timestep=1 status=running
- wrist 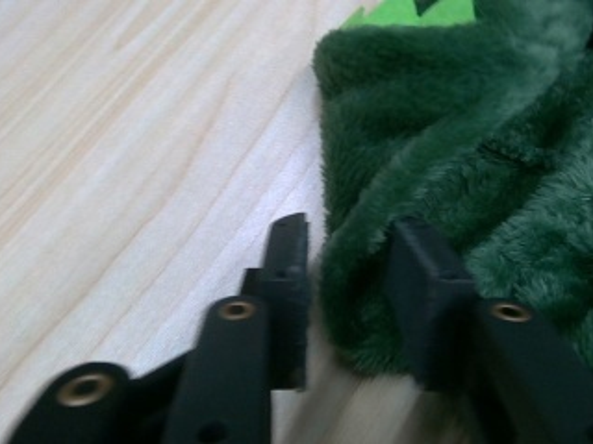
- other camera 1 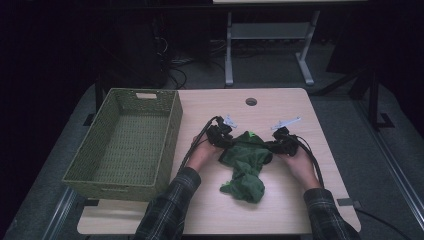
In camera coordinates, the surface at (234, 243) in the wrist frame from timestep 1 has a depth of 0.124 metres.
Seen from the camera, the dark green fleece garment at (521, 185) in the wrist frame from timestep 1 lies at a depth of 0.087 metres.
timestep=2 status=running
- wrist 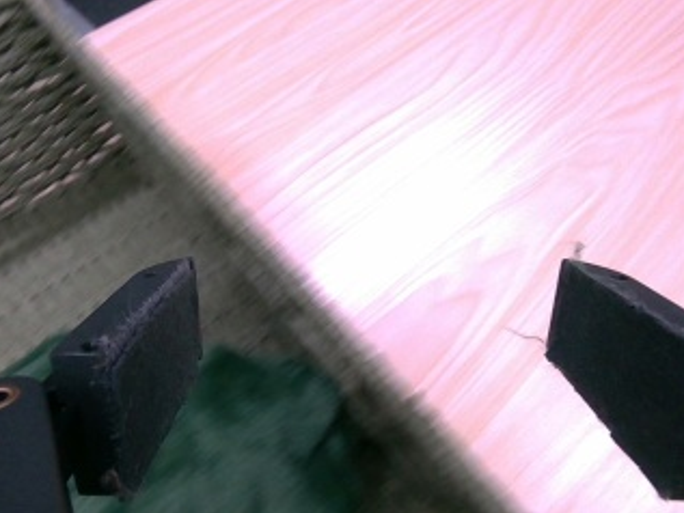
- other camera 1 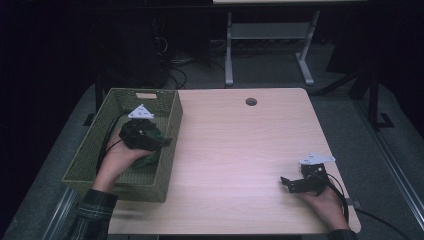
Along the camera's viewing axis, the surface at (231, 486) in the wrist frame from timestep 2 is 0.217 metres out.
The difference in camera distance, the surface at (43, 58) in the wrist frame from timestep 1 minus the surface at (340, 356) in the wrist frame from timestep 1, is 0.053 metres.
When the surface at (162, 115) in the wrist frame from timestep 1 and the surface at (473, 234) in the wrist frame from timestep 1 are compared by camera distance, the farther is the surface at (162, 115) in the wrist frame from timestep 1.
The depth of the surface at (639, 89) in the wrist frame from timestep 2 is 0.348 metres.
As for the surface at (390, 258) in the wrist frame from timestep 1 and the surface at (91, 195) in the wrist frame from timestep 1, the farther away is the surface at (91, 195) in the wrist frame from timestep 1.
